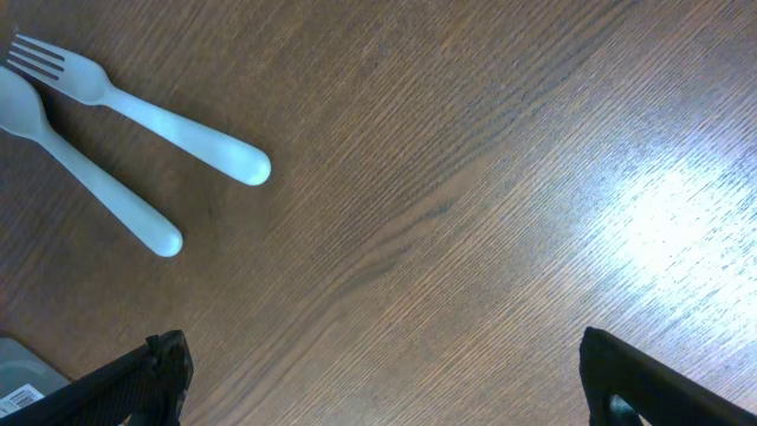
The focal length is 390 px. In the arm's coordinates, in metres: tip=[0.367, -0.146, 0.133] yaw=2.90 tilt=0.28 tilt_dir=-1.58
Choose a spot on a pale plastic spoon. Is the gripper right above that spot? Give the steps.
Pale plastic spoon: at (25, 123)
Spot straight below the gripper: (391, 233)
Gap right in the picture ~ -0.221 m
Gap up in the picture ~ 0.065 m
Picture right, in the arm's axes = (cos(yaw), sin(yaw)) = (cos(2.90), sin(2.90)) = (-0.971, 0.239)
Picture up, in the arm's axes = (-sin(yaw), cos(yaw)) = (-0.239, -0.971)
Move = gap right * picture right + gap up * picture up = -0.221 * (-0.971, 0.239) + 0.065 * (-0.239, -0.971) = (0.199, -0.116) m
Target = tip + move = (0.367, -0.146) + (0.199, -0.116) = (0.566, -0.262) m
Length of the move = sqrt(0.199**2 + (-0.116)**2) = 0.230 m
Lined up (within 0.02 m)? 0.230 >= 0.02, so no
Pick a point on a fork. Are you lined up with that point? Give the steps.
Fork: at (234, 157)
Spot straight below the gripper: (391, 233)
Gap right in the picture ~ -0.092 m
Gap up in the picture ~ 0.045 m
Picture right, in the arm's axes = (cos(yaw), sin(yaw)) = (cos(2.90), sin(2.90)) = (-0.971, 0.239)
Picture up, in the arm's axes = (-sin(yaw), cos(yaw)) = (-0.239, -0.971)
Move = gap right * picture right + gap up * picture up = -0.092 * (-0.971, 0.239) + 0.045 * (-0.239, -0.971) = (0.079, -0.066) m
Target = tip + move = (0.367, -0.146) + (0.079, -0.066) = (0.446, -0.212) m
Length of the move = sqrt(0.079**2 + (-0.066)**2) = 0.103 m
Lined up (within 0.02 m)? 0.103 >= 0.02, so no
